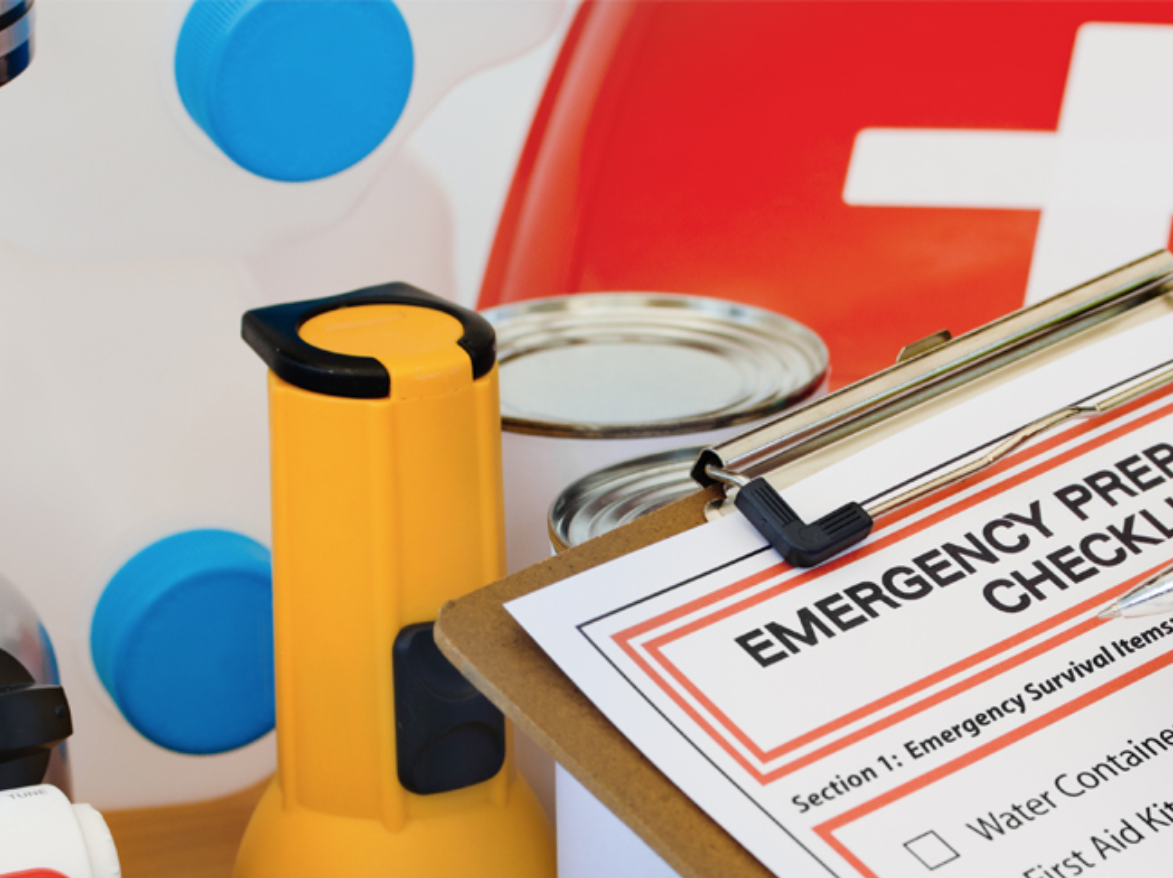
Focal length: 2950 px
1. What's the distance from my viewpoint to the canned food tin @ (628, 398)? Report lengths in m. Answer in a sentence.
Measured from the camera, the canned food tin @ (628, 398) is 0.635 metres away.
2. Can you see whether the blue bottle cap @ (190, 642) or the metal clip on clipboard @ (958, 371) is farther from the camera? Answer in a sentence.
Of the pair the blue bottle cap @ (190, 642) and the metal clip on clipboard @ (958, 371), the one farther out is the blue bottle cap.
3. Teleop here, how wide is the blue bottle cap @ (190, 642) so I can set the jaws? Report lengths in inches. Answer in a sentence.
To grasp the blue bottle cap @ (190, 642), the gripper must open about 2.1 inches.
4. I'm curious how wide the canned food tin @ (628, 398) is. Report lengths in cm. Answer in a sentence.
Edge to edge, the canned food tin @ (628, 398) spans 7.0 centimetres.
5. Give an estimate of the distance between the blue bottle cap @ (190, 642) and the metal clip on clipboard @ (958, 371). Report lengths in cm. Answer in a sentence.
A string stretched from the blue bottle cap @ (190, 642) to the metal clip on clipboard @ (958, 371) would measure 21.8 centimetres.
